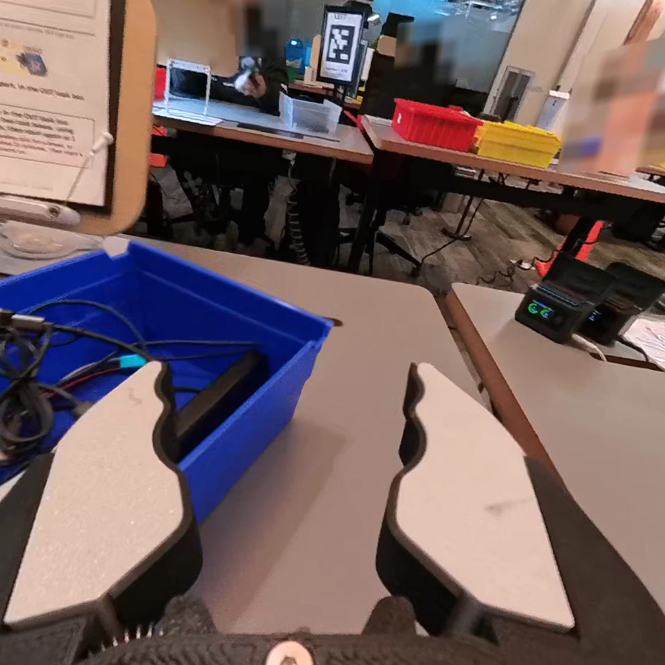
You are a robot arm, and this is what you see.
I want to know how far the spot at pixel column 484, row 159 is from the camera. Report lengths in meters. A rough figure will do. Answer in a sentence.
Seen from the camera, the spot at pixel column 484, row 159 lies at a depth of 1.6 meters.
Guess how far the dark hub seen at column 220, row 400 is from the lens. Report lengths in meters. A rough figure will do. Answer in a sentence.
In this image, the depth of the dark hub seen at column 220, row 400 is roughly 0.3 meters.
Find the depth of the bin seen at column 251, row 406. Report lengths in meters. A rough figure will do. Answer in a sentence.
The distance from the camera to the bin seen at column 251, row 406 comes out to 0.2 meters.
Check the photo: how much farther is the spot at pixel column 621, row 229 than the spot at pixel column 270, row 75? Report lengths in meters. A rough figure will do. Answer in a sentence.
With the spot at pixel column 270, row 75 set to zero depth, the spot at pixel column 621, row 229 sits at 2.4 meters.
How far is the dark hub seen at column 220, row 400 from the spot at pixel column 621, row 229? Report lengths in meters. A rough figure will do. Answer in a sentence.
The direct distance between the dark hub seen at column 220, row 400 and the spot at pixel column 621, row 229 works out to 5.1 meters.
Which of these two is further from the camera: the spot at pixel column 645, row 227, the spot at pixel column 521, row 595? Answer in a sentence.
For the spot at pixel column 645, row 227 versus the spot at pixel column 521, row 595, the deeper object is the spot at pixel column 645, row 227.
